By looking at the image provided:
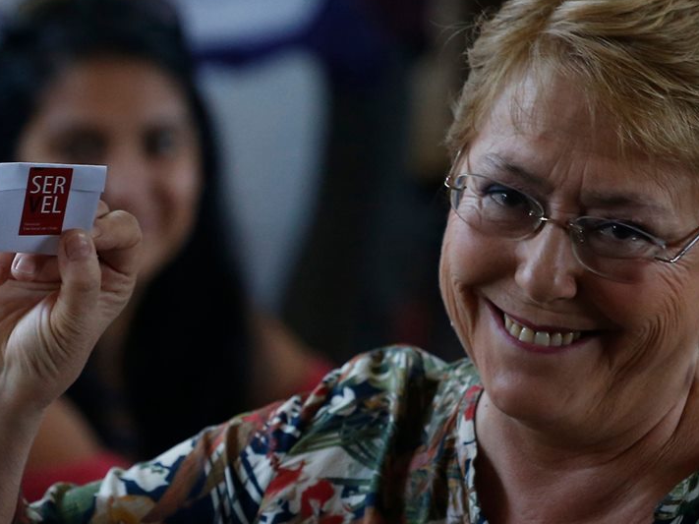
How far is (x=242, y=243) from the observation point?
704 cm

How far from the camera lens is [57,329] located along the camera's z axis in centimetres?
277

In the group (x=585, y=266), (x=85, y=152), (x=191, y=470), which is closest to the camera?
(x=585, y=266)

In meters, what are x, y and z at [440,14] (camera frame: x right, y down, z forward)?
(0.28, -0.76, 8.23)

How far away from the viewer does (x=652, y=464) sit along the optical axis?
2.81 metres

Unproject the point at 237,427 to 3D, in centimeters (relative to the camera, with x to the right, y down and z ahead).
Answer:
(-13, 20, 317)

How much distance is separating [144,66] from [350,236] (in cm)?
190

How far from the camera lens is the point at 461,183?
2.81m

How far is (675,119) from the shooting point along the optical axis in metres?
2.56

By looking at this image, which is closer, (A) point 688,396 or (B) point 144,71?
(A) point 688,396

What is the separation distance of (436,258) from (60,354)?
5.71 meters

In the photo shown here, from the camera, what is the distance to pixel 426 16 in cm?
816

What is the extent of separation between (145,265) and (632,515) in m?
3.67

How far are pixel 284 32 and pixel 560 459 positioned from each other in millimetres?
5020

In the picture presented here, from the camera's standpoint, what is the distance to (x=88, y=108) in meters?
6.19

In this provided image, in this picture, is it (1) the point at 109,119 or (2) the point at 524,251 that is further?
(1) the point at 109,119

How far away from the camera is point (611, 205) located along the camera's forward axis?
2.62m

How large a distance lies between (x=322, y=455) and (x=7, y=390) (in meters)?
0.42

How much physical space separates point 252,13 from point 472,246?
510 cm

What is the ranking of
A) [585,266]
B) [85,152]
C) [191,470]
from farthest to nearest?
[85,152] > [191,470] > [585,266]

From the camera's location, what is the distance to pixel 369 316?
26.9 ft

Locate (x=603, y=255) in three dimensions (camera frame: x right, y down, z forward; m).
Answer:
(0.25, -0.01, 2.64)

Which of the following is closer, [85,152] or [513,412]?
[513,412]
